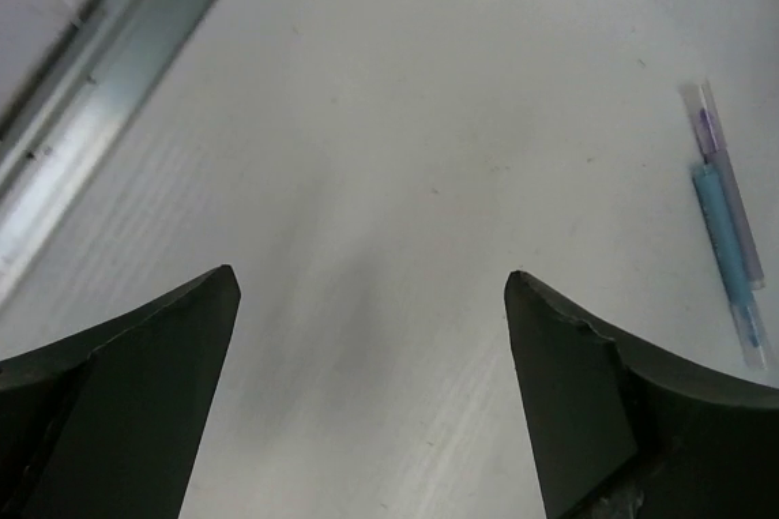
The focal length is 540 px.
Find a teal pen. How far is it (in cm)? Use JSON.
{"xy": [707, 181], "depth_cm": 29.0}
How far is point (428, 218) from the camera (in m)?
0.260
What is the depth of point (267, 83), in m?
0.245
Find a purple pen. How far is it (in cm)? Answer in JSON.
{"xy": [697, 98], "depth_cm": 30.2}
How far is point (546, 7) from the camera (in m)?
0.282
